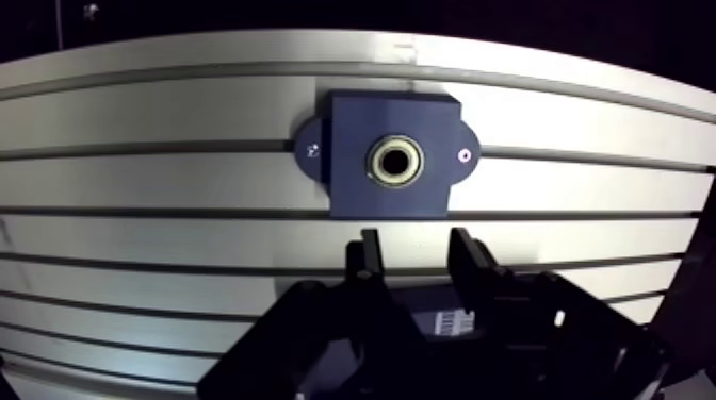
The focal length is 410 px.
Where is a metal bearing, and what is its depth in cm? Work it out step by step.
Position in the image: (396, 159)
Edges: (367, 161), (423, 161)
Size in the image = 423 - 367 = 56 px
True size ~ 3.4 cm
Depth = focal length * true size / size in the image = 410 * 3.4 / 56 = 24.9 cm
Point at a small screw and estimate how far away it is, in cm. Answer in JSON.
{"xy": [311, 149], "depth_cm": 24.9}
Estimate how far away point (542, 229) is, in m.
0.30
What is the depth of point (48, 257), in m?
0.30
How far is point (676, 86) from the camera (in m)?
0.24
